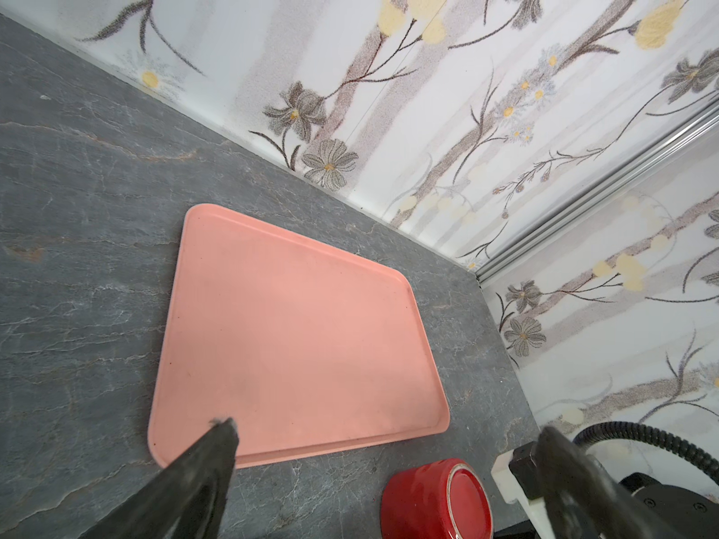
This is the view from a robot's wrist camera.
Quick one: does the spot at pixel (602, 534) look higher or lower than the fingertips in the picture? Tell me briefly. The spot at pixel (602, 534) is lower in the picture.
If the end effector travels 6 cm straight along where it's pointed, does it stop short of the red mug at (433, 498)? yep
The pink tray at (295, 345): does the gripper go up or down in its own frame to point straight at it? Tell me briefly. It's down in the gripper's frame.
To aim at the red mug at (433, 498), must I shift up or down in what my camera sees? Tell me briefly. Down, in its own frame.
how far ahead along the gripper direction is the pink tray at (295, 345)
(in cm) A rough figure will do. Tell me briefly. Around 22 cm to go.
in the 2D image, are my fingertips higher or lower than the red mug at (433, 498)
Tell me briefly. The fingertips are higher in the 2D image.
